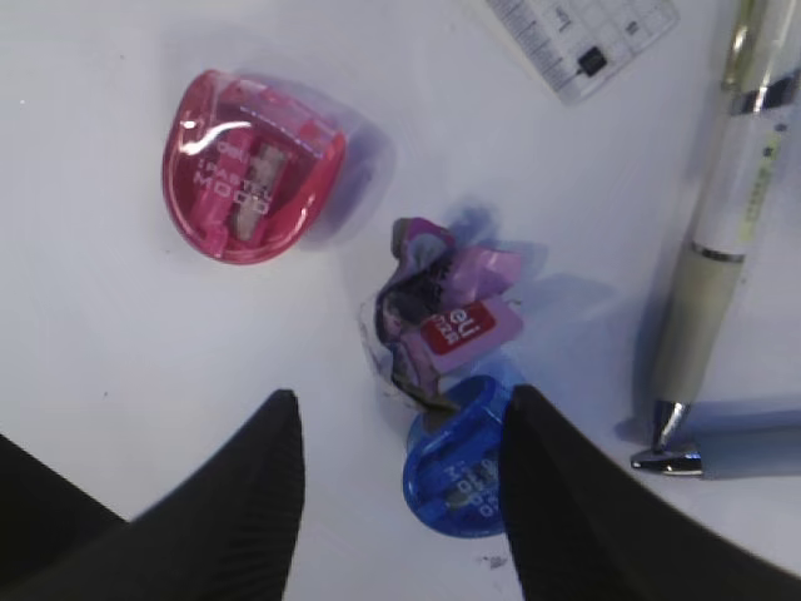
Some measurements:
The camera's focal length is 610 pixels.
**Question:** Scanning the image like a line of English text, which would you come to first, the pink sharpener at (x=250, y=169) or the blue sharpener at (x=461, y=461)?
**Answer:** The pink sharpener.

**Question:** After a quarter turn to the left, which edge would the pink sharpener at (x=250, y=169) be closer to, the bottom or top?
**Answer:** Bottom.

